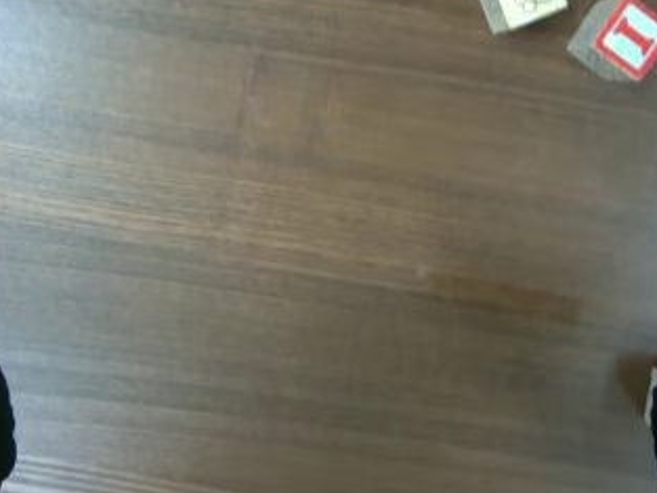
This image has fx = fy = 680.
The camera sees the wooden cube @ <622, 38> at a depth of 32 cm.
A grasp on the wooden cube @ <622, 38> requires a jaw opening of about 4 cm.
